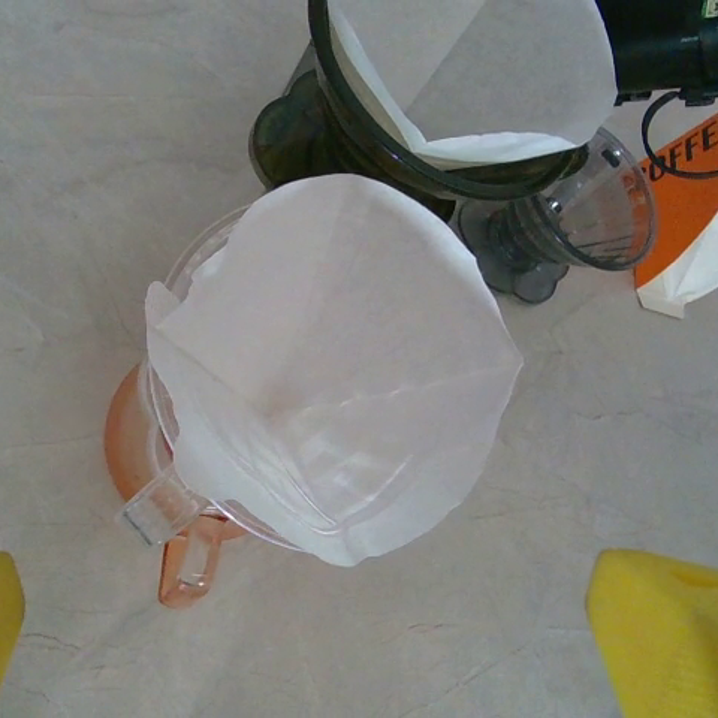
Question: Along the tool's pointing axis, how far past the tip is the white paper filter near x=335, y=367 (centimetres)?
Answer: I'd say 10.9 centimetres.

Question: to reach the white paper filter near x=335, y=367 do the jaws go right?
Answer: yes

